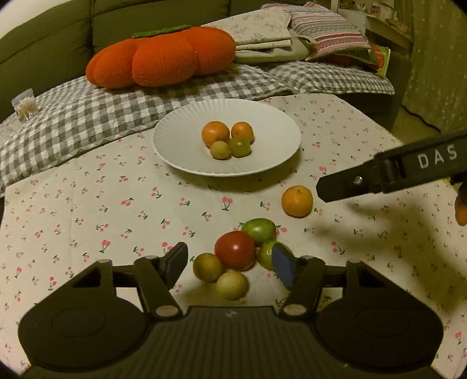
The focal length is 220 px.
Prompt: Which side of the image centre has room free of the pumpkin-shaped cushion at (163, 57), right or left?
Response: Right

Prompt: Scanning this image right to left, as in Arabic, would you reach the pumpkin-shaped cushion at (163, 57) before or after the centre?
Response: After

